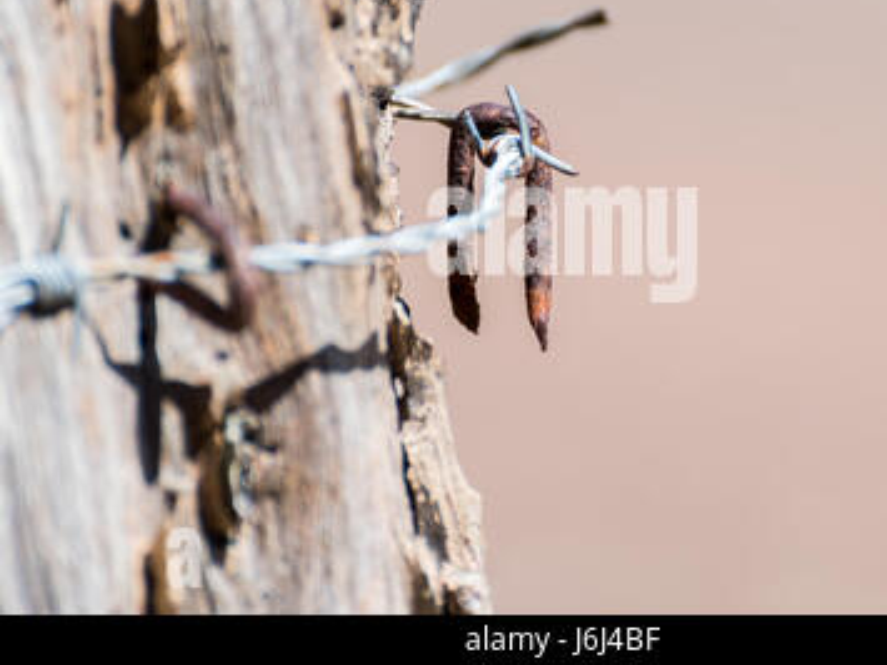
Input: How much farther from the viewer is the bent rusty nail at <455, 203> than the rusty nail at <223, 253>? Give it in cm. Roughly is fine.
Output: 8
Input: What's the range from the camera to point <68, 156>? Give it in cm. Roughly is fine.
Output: 28
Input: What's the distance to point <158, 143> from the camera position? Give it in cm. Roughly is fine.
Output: 29
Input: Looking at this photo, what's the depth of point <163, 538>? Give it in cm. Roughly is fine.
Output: 29
